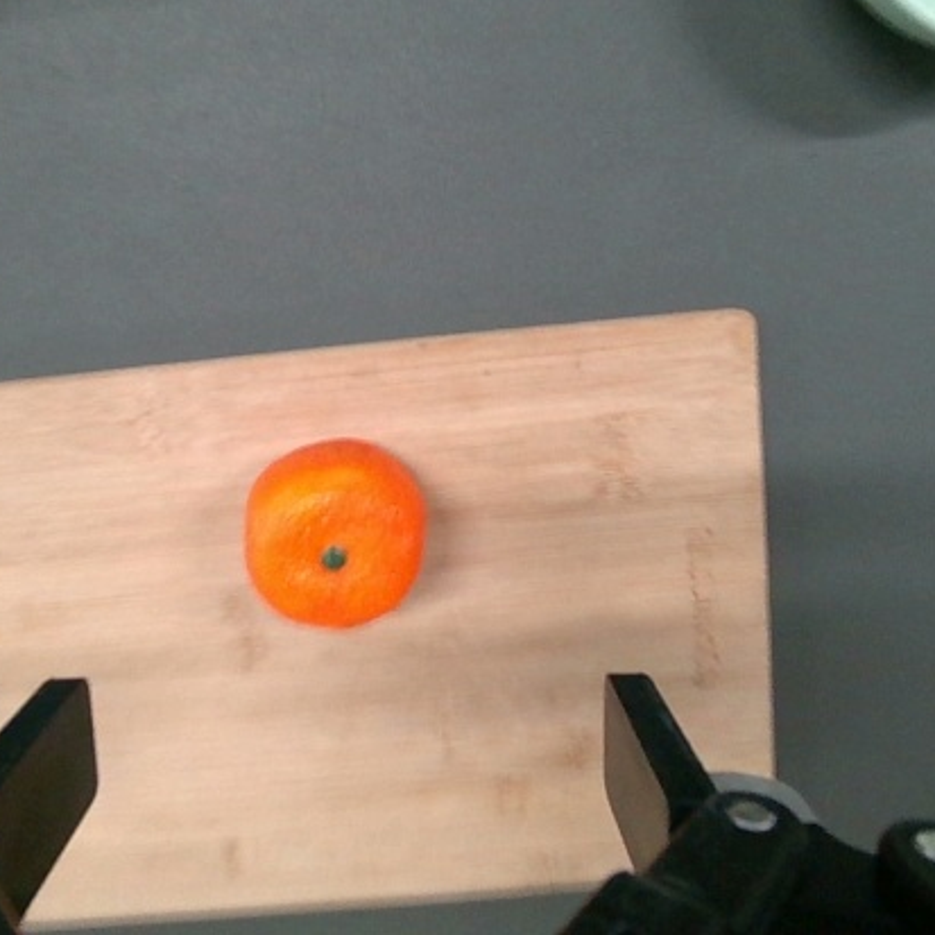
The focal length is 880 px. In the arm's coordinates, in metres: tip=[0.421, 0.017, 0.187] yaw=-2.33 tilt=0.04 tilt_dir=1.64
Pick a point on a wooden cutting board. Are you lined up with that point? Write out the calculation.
Wooden cutting board: pixel (408, 755)
Spot straight below the gripper: (389, 535)
Error right in the image ≈ 0.003 m
Error up in the image ≈ -0.110 m
Image right, in the arm's axes = (cos(yaw), sin(yaw)) = (cos(-2.33), sin(-2.33)) = (-0.688, -0.725)
Image up, in the arm's axes = (-sin(yaw), cos(yaw)) = (0.725, -0.688)
Move = error right × image right + error up × image up = 0.003 × (-0.688, -0.725) + (-0.110) × (0.725, -0.688) = (-0.082, 0.074) m
Target = tip + move = (0.421, 0.017) + (-0.082, 0.074) = (0.339, 0.091) m
Length of the move = √((-0.082)² + 0.074²) = 0.110 m
Lined up (within 0.02 m)? 0.110 ≥ 0.02, so no
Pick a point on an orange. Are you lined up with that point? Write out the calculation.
Orange: pixel (338, 505)
Spot straight below the gripper: (389, 535)
Error right in the image ≈ -0.017 m
Error up in the image ≈ 0.011 m
Image right, in the arm's axes = (cos(yaw), sin(yaw)) = (cos(-2.33), sin(-2.33)) = (-0.688, -0.725)
Image up, in the arm's axes = (-sin(yaw), cos(yaw)) = (0.725, -0.688)
Move = error right × image right + error up × image up = -0.017 × (-0.688, -0.725) + 0.011 × (0.725, -0.688) = (0.020, 0.005) m
Target = tip + move = (0.421, 0.017) + (0.020, 0.005) = (0.441, 0.022) m
Length of the move = √(0.020² + 0.005²) = 0.021 m
Lined up (within 0.02 m)? 0.021 ≥ 0.02, so no
